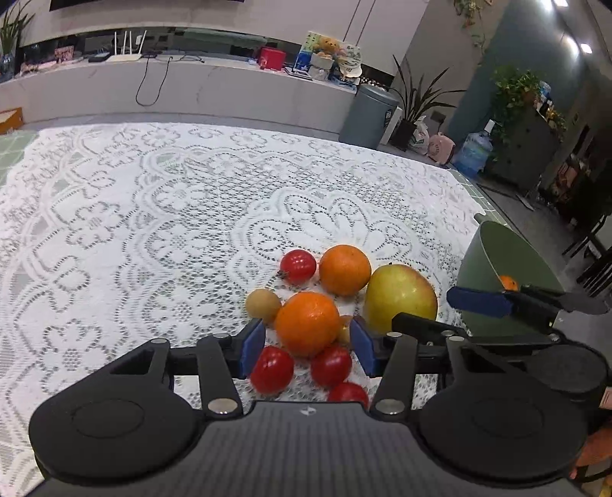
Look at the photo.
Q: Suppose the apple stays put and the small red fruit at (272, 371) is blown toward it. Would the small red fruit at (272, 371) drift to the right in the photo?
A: Yes.
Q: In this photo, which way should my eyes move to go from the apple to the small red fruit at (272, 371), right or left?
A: Left.
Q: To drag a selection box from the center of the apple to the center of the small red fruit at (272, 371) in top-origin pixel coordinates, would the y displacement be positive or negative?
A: Positive.
